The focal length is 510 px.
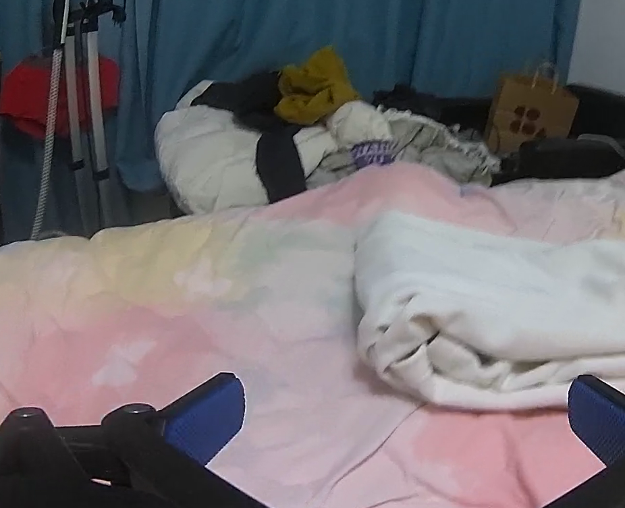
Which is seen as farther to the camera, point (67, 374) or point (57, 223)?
point (57, 223)

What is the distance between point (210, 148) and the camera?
4.175 ft

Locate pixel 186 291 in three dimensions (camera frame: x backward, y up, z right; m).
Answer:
(-0.602, -0.044, -0.154)

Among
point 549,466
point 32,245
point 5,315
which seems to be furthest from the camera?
point 32,245

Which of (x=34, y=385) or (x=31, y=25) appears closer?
(x=34, y=385)

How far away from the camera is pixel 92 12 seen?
1.15 metres

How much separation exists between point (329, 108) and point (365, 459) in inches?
43.29

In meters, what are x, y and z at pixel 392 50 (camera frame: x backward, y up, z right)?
(-1.746, 0.749, 0.273)

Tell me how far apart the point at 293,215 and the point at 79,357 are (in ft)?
1.28

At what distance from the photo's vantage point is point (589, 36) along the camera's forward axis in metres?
1.83

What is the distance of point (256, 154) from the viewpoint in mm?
1273

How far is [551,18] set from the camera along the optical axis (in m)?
1.85

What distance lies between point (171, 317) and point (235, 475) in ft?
0.77

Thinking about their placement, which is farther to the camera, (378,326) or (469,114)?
(469,114)

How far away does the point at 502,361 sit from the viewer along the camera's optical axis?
411 mm

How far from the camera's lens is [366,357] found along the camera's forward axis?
41.9 cm

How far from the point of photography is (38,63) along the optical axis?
127.6 centimetres

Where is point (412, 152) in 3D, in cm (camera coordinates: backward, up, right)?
(-133.4, 27.5, 26.5)

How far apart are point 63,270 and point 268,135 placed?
819 millimetres

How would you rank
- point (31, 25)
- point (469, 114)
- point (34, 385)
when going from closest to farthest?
point (34, 385), point (31, 25), point (469, 114)

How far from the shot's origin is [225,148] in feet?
4.20

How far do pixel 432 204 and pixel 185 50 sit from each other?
1.14 m

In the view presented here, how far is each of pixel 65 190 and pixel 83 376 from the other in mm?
1263
